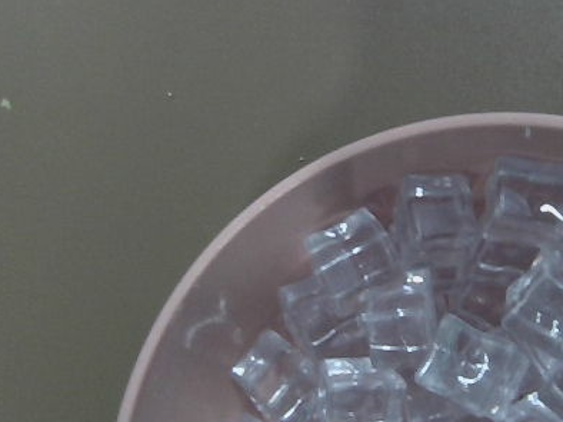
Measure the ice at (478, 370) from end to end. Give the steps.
Physical size ~ 2.8 cm
Edge pixels: (433, 349), (518, 389)
Size in the image = sqrt((518 - 433)**2 + (389 - 349)**2) = 94 px
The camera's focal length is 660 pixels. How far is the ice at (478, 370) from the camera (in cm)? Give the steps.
Distance from the camera = focal length * physical size / size in the image = 660 * 2.8 / 94 = 19.7 cm
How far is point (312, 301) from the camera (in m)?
0.20
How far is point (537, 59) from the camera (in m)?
0.27
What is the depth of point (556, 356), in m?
0.19
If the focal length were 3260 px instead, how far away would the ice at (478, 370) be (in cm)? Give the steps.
Distance from the camera = focal length * physical size / size in the image = 3260 * 2.8 / 94 = 97.1 cm
